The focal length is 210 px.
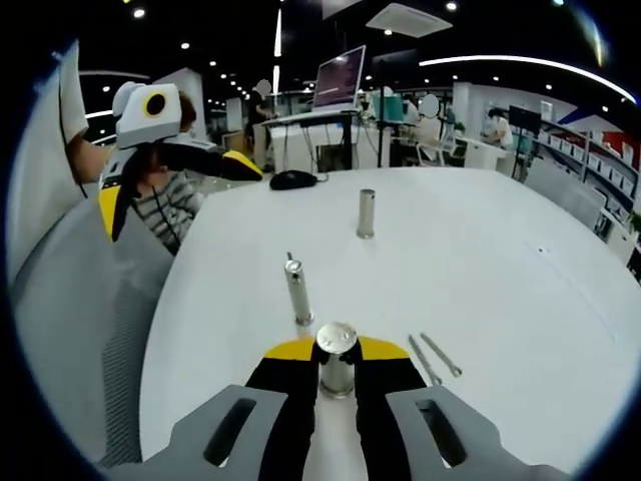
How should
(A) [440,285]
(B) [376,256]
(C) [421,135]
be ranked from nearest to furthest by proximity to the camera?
(A) [440,285], (B) [376,256], (C) [421,135]

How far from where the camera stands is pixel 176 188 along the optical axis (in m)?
0.696

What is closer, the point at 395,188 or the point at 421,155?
the point at 395,188

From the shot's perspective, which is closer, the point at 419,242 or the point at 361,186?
the point at 419,242

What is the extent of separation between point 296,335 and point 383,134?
6.297 feet

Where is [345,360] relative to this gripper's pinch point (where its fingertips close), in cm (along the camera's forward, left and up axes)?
(-3.0, -0.3, 0.4)

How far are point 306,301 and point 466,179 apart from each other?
0.653 meters

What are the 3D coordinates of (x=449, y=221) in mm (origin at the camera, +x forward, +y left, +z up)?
(326, -204, 39)

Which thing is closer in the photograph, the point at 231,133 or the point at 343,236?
the point at 343,236

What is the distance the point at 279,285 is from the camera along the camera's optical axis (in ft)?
0.712

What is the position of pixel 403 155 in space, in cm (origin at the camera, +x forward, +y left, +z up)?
(205.0, -77.2, 95.4)

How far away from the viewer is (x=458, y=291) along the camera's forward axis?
19.7cm

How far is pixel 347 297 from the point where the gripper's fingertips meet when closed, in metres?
0.078

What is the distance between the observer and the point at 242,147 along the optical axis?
4.251m

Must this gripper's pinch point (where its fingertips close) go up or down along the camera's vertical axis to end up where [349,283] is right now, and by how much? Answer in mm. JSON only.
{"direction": "up", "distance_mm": 22}

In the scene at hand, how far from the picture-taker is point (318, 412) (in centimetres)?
11.1

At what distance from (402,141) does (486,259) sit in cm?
215.0

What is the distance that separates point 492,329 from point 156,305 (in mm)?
386

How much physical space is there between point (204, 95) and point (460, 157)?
551.2cm

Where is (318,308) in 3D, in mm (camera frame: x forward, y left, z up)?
(192, 11, -59)

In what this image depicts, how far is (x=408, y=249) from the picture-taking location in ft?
0.866

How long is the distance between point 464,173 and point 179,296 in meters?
0.840

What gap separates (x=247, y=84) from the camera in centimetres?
376.5

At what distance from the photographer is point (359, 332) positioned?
0.168 m

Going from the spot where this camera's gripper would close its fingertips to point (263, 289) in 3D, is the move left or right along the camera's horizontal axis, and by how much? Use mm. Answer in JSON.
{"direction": "left", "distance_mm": 75}

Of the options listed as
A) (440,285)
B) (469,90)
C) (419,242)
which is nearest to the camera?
(440,285)

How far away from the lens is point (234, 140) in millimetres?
4160
